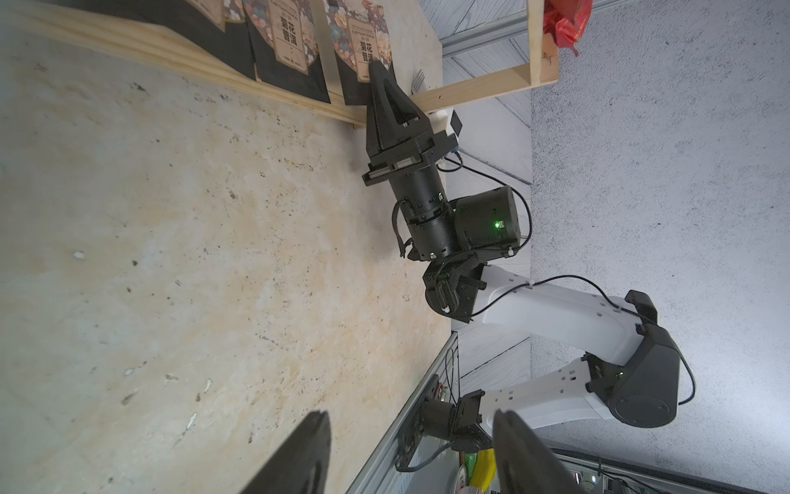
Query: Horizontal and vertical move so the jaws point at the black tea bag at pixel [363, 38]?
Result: left: 39 millimetres / up: 147 millimetres
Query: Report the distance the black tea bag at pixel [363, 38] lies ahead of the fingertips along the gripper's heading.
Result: approximately 264 millimetres
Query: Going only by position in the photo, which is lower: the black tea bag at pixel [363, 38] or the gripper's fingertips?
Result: the gripper's fingertips
